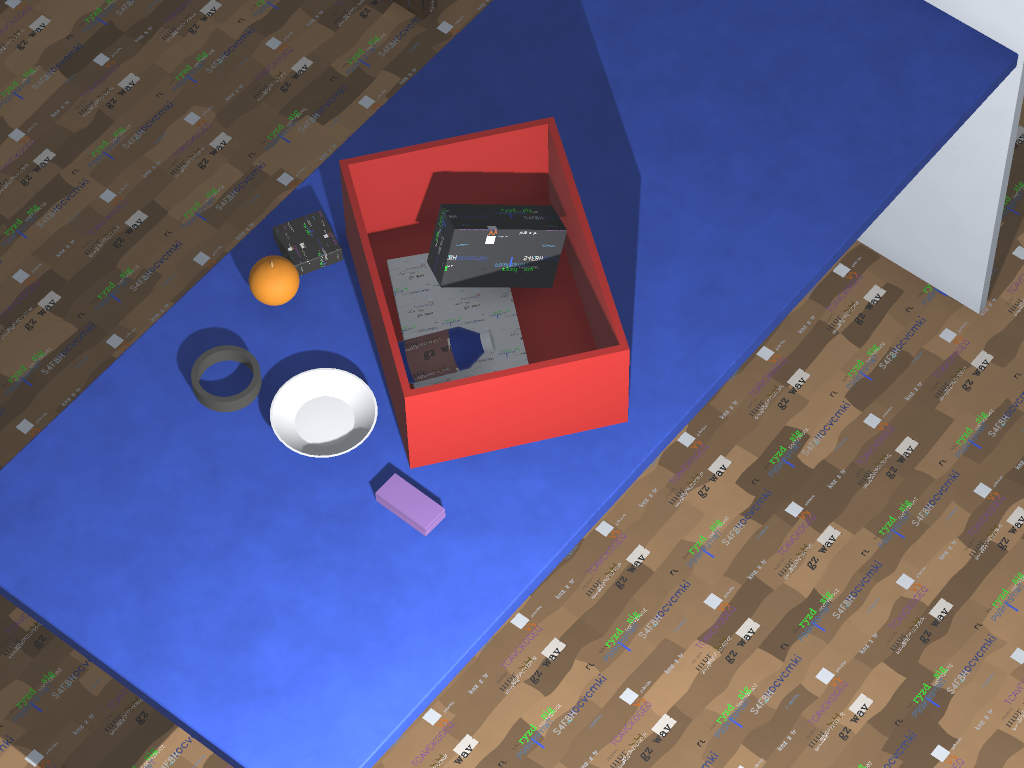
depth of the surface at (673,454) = 5.08 meters
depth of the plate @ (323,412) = 4.36 meters
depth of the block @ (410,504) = 4.26 meters
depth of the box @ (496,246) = 4.38 meters
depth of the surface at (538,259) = 4.41 meters
